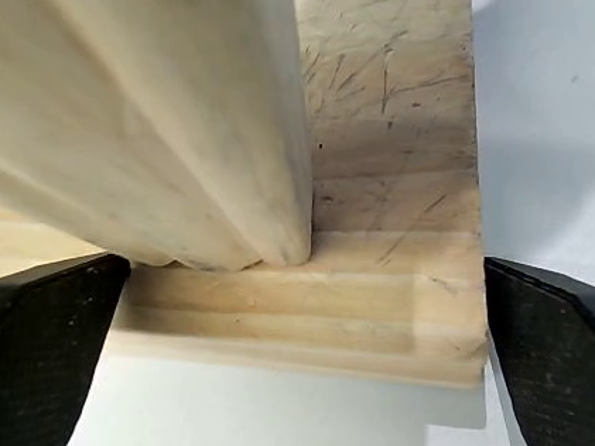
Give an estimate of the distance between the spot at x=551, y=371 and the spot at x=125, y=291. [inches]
3.4 in

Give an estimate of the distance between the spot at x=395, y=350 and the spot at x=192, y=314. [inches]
1.7 in

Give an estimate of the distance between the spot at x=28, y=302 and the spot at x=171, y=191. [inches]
1.2 in

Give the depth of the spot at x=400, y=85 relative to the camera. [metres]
0.101 m

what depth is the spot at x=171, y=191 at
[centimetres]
6.2 cm

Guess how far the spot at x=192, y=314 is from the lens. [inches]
3.5 in

